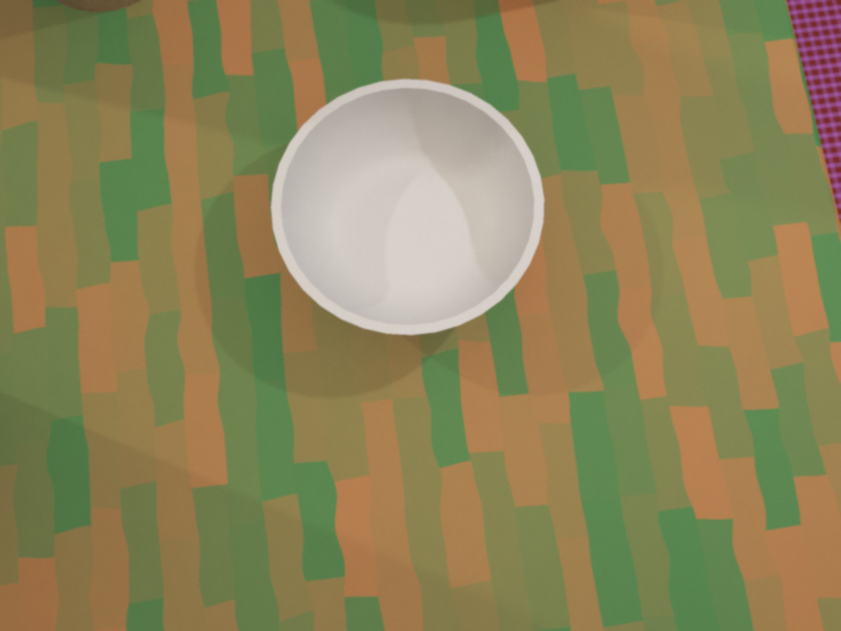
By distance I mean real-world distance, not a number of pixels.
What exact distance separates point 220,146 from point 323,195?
0.139ft

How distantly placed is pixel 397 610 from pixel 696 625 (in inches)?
3.52

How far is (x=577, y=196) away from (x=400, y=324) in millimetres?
81

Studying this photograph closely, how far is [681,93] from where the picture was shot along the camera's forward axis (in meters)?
0.396

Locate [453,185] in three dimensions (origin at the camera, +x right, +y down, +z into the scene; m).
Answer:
(0.011, -0.043, 0.383)

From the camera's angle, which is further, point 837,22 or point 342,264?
point 837,22

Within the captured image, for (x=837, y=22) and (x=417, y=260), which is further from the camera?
(x=837, y=22)

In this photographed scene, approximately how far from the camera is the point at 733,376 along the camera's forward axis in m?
0.369

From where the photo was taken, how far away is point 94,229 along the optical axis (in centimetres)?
38.3

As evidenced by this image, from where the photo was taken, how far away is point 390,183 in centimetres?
38.3

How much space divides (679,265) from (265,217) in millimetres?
136

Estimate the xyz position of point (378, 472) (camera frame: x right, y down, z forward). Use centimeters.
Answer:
(-1.3, 4.9, 36.1)

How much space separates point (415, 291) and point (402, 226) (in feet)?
0.074

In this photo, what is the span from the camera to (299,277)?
0.352m

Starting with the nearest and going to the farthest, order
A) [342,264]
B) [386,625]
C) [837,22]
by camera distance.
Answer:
[386,625]
[342,264]
[837,22]

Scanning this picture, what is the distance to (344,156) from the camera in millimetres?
379

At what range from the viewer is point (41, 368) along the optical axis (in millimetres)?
370

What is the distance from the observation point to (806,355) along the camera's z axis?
0.371 metres

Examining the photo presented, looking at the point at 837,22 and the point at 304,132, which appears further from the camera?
the point at 837,22

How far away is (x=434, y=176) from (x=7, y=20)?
0.521 ft

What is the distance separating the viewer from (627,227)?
383mm

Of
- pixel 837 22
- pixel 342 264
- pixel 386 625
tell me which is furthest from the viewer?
pixel 837 22

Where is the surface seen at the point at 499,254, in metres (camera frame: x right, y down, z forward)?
(0.025, -0.019, 0.368)
